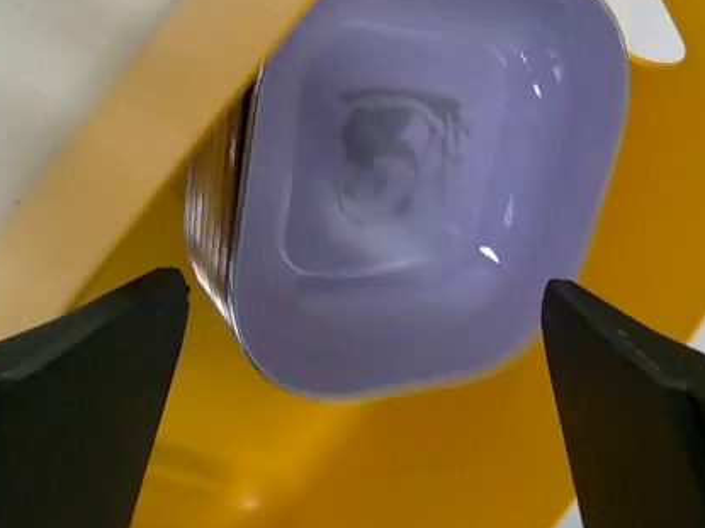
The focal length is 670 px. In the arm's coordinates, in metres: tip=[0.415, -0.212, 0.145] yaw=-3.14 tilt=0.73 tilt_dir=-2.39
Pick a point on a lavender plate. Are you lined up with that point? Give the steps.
Lavender plate: at (439, 114)
Where the gripper would land if lowered straight down: (185, 144)
Error right in the image ~ 0.079 m
Error up in the image ~ 0.011 m
Image right, in the arm's axes = (cos(yaw), sin(yaw)) = (cos(-3.14), sin(-3.14)) = (-1.000, -0.002)
Image up, in the arm's axes = (-sin(yaw), cos(yaw)) = (0.002, -1.000)
Move = error right * image right + error up * image up = 0.079 * (-1.000, -0.002) + 0.011 * (0.002, -1.000) = (-0.079, -0.011) m
New position = tip + move = (0.415, -0.212) + (-0.079, -0.011) = (0.336, -0.223) m
Length of the move = sqrt((-0.079)**2 + (-0.011)**2) = 0.080 m
Lined up (within 0.02 m)? 0.080 >= 0.02, so no
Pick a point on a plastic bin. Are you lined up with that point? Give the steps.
Plastic bin: at (287, 503)
Where the gripper would land if lowered straight down: (185, 144)
Error right in the image ~ 0.028 m
Error up in the image ~ -0.189 m
Image right, in the arm's axes = (cos(yaw), sin(yaw)) = (cos(-3.14), sin(-3.14)) = (-1.000, -0.002)
Image up, in the arm's axes = (-sin(yaw), cos(yaw)) = (0.002, -1.000)
Move = error right * image right + error up * image up = 0.028 * (-1.000, -0.002) + (-0.189) * (0.002, -1.000) = (-0.028, 0.189) m
New position = tip + move = (0.415, -0.212) + (-0.028, 0.189) = (0.387, -0.023) m
Length of the move = sqrt((-0.028)**2 + 0.189**2) = 0.191 m
Lined up (within 0.02 m)? 0.191 >= 0.02, so no
